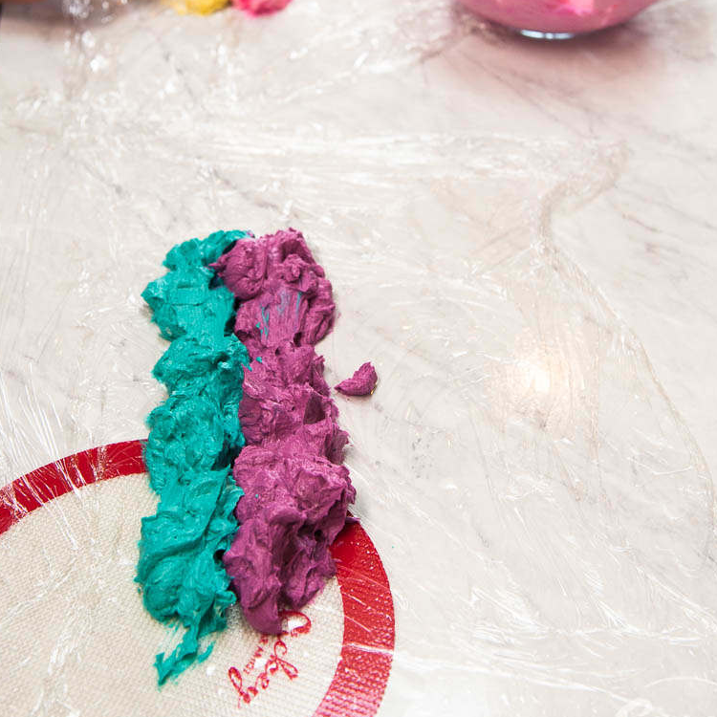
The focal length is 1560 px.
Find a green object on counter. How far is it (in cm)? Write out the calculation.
Position in the image: (192, 450)
Edges: (175, 675), (209, 235)
Apparent span = √((209 - 175)² + (675 - 235)²) = 441 px
Actual span ≈ 24.9 cm
Distance = focal length × actual span / apparent span = 1560 × 24.9 / 441 = 88.1 cm
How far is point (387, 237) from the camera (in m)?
1.007
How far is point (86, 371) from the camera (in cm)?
93.3
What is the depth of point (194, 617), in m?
0.821
